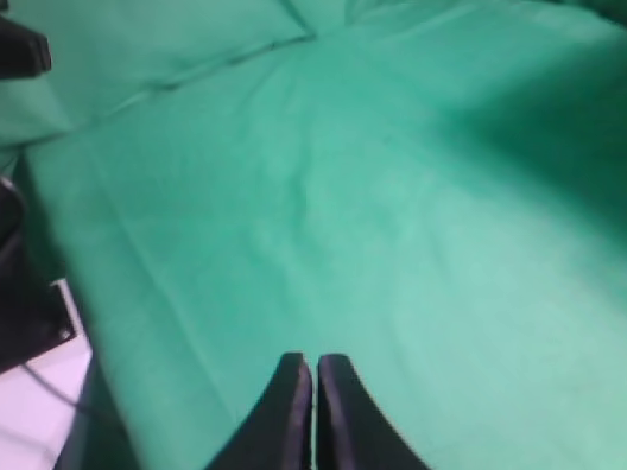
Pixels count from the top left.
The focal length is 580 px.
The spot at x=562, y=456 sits 0.389 metres from the camera.
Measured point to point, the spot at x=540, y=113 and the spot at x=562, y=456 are 0.406 metres apart.
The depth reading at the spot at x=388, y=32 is 0.858 metres.
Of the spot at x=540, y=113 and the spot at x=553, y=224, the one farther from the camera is the spot at x=540, y=113.
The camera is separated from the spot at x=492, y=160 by 0.617 metres.
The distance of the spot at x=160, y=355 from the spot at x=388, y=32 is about 0.597 metres.
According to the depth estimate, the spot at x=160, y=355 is 0.483 metres from the camera.
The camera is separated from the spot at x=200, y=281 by 0.537 metres.
